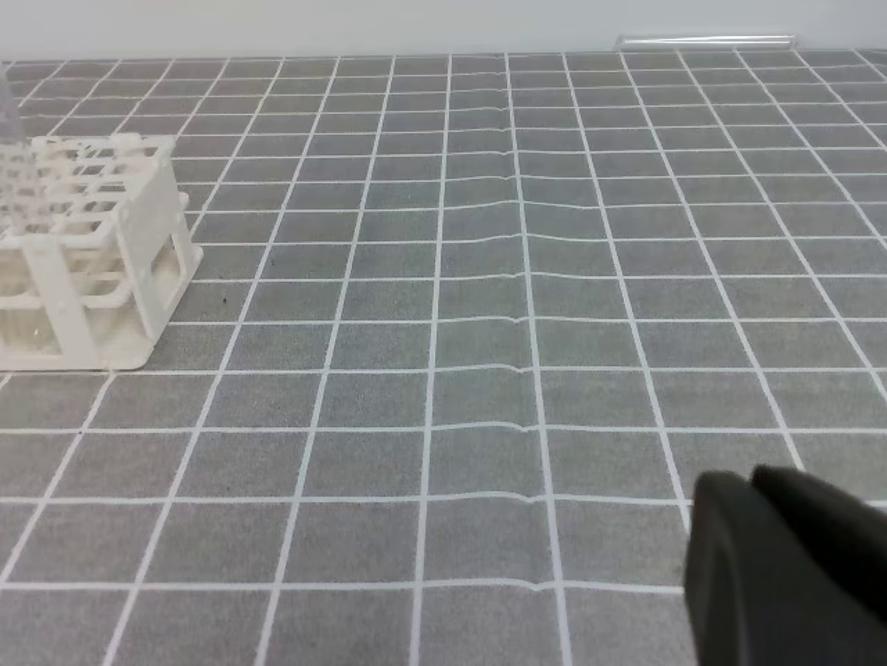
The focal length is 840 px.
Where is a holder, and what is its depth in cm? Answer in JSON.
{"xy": [96, 264], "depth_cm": 36.2}
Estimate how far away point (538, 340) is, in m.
0.39
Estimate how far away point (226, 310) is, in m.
0.42
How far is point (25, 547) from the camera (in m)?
0.30
